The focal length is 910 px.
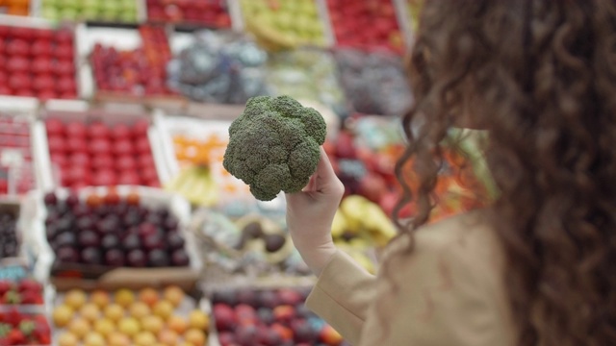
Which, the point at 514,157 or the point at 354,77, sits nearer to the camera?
the point at 514,157

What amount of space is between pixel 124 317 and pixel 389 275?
7.44ft

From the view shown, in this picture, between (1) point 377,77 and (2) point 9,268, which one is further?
(1) point 377,77

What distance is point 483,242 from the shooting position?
995 millimetres

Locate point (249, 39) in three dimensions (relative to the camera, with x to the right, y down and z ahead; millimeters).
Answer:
(-316, -723, 4914)

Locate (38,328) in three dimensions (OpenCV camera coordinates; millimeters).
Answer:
(-866, 501, 2920)

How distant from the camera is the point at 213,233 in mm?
3426

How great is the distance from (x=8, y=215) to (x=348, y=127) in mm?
1851

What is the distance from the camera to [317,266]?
4.97 ft

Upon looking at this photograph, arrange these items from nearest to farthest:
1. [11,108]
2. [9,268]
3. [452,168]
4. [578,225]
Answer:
[578,225], [452,168], [9,268], [11,108]

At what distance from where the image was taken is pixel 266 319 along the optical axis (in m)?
3.24

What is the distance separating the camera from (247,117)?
1.56 meters

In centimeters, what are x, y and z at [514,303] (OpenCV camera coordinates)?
(22, 14, 97)

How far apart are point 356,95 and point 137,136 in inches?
53.2

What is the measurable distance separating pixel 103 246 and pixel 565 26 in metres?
2.50

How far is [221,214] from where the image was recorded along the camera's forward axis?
366 centimetres

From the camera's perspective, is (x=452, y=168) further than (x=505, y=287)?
Yes

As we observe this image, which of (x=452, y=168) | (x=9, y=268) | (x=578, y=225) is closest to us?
(x=578, y=225)

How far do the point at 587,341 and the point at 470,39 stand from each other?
34 centimetres

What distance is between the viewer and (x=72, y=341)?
116 inches

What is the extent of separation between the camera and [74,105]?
4180mm

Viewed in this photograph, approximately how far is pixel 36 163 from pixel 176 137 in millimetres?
689

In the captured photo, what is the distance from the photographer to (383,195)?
4188 mm
